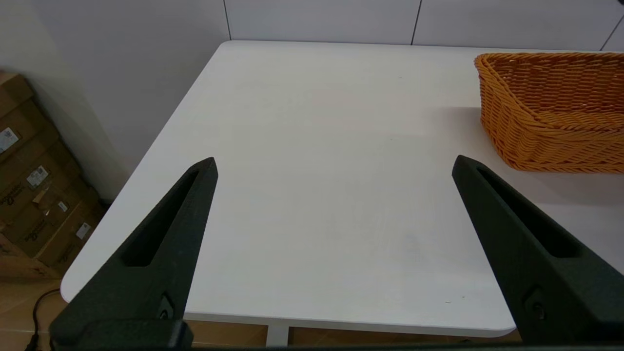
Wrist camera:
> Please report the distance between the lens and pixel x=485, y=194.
I'd estimate 10.0 cm.
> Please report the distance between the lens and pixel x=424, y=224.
I'd estimate 34.3 cm.
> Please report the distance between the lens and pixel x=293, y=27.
I'd estimate 66.7 cm.
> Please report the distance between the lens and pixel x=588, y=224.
I'd estimate 34.6 cm.
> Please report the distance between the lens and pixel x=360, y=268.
I'd estimate 30.2 cm.
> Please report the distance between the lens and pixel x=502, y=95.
I'd estimate 37.5 cm.
